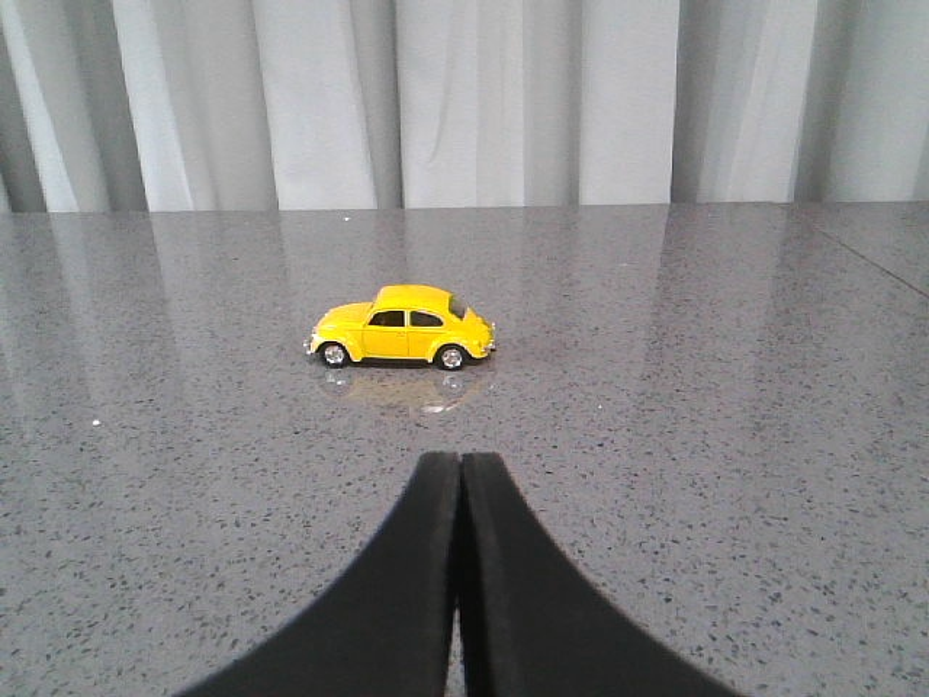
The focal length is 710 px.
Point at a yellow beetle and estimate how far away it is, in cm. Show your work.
Position in the image: (417, 323)
Edges: (317, 324), (494, 328)
Span in pixels = sqrt((494 - 317)^2 + (328 - 324)^2) = 177 px
Physical span ≈ 10.4 cm
Depth = focal length * physical span / span in pixels = 710 * 10.4 / 177 = 41.7 cm
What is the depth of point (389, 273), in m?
0.56
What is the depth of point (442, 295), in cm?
41.8
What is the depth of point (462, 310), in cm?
41.8
